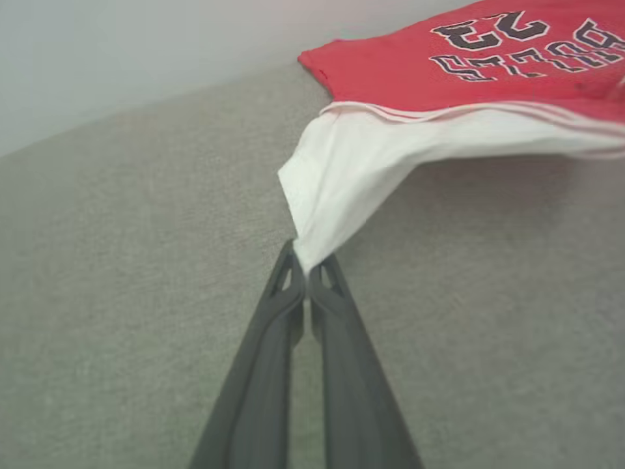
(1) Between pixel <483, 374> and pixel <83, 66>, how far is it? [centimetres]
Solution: 53.9
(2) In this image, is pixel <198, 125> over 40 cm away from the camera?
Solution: No
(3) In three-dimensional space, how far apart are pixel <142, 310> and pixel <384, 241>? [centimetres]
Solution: 13.6
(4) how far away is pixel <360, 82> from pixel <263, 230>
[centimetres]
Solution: 16.1
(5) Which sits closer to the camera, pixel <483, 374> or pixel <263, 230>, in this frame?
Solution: pixel <483, 374>
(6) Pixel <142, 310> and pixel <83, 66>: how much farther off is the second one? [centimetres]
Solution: 23.2
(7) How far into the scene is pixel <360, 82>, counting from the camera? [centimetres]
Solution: 26.2
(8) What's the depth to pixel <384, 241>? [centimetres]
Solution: 17.2
